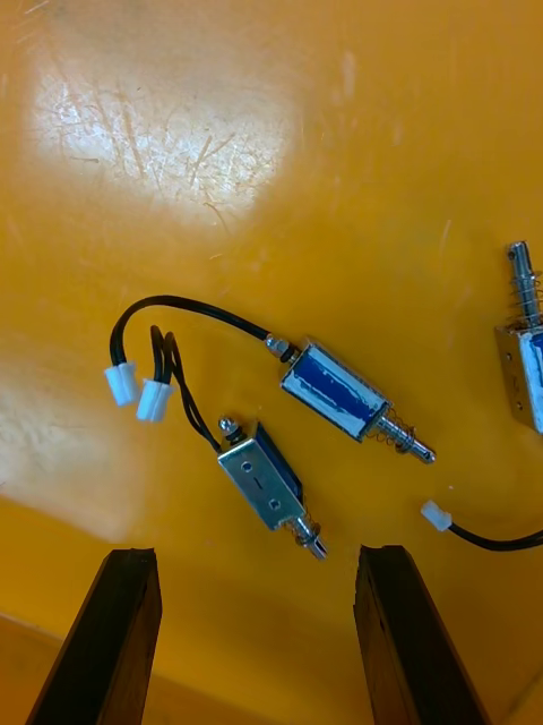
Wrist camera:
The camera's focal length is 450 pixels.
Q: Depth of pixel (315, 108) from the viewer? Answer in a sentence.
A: I'd say 12.0 cm.
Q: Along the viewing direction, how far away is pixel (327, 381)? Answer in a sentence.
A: Pixel (327, 381) sits about 12.4 cm away.
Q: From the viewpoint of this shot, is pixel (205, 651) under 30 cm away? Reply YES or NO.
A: YES
